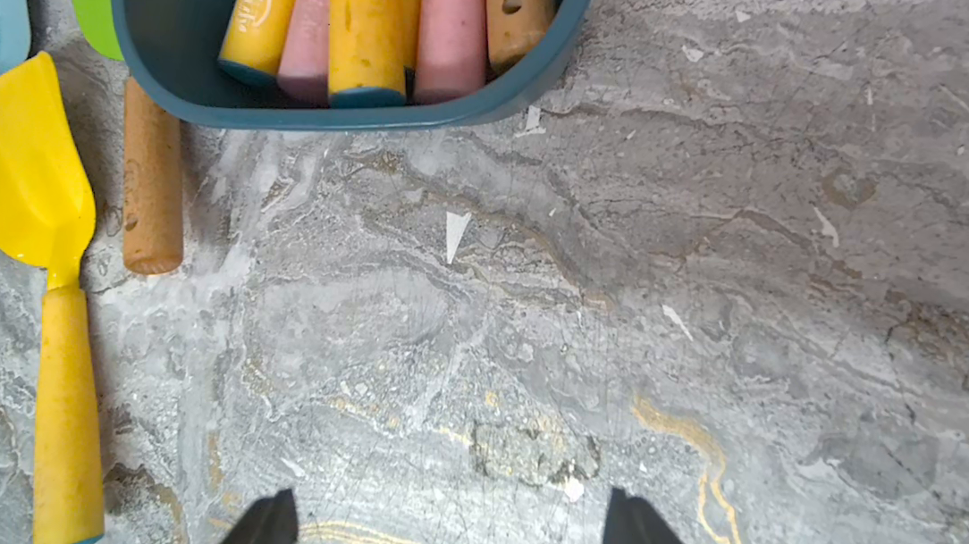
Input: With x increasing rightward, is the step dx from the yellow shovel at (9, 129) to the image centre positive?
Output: yes
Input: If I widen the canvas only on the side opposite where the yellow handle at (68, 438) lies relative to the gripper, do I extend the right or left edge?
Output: right
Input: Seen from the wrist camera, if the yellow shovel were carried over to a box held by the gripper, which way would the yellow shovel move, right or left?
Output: right
